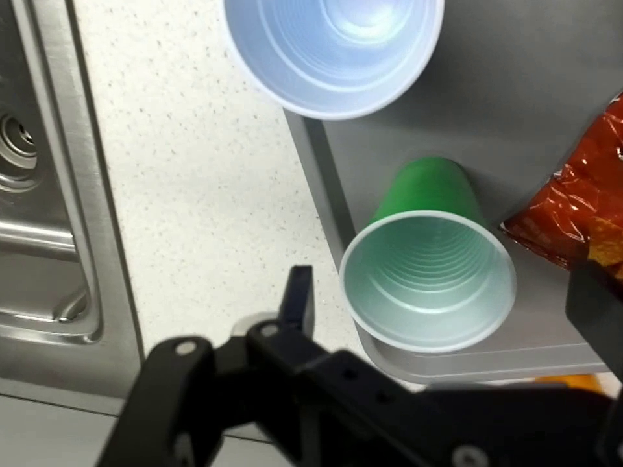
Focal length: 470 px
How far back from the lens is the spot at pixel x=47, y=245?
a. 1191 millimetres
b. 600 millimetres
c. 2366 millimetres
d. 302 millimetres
b
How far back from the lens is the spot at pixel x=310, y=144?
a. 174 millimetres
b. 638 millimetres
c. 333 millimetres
c
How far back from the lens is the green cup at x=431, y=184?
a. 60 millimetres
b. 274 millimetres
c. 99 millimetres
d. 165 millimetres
b
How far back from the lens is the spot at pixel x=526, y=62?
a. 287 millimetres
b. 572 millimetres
a
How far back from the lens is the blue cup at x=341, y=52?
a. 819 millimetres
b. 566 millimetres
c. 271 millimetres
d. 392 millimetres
c
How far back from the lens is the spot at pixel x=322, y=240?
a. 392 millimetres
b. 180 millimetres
a
